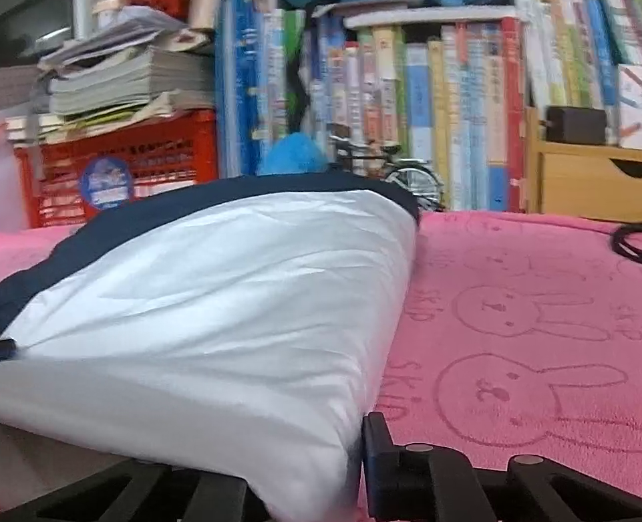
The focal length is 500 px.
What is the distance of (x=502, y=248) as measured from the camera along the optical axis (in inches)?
16.76

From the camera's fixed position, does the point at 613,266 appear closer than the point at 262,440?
No

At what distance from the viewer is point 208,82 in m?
0.599

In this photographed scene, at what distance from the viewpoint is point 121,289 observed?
209 mm

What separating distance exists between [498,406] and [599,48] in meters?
0.501

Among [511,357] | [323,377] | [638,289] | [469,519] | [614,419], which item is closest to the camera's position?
[469,519]

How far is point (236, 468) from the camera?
0.085m

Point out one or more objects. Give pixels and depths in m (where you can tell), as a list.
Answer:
- pink fleece blanket [633,355]: 0.236 m
- navy blue panel [121,219]
- red plastic crate [119,175]: 0.644 m

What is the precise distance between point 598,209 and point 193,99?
47.4 cm

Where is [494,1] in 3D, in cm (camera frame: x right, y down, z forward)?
(20.3, -32.0, 52.0)

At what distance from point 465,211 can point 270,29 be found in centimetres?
31.5

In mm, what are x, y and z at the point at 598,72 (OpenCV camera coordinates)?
(328, -235, 503)

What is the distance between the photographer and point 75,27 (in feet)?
2.677

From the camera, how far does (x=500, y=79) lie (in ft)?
1.698

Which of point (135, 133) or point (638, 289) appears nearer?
point (638, 289)

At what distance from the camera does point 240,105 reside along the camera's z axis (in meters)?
0.583

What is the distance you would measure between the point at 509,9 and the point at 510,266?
12.01 inches

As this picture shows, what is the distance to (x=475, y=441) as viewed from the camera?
187mm
